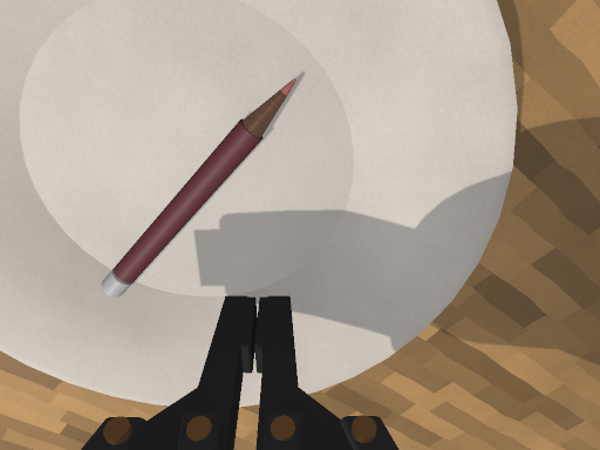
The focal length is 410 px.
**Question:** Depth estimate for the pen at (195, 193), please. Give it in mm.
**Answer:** 109

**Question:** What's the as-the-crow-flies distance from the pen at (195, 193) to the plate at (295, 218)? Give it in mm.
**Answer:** 31

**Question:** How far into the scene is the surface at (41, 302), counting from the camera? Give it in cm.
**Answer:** 12.7

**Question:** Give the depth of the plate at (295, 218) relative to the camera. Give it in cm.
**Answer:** 12.3

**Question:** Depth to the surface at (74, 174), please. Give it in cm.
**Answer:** 11.5

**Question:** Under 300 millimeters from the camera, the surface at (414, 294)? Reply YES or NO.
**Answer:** YES.

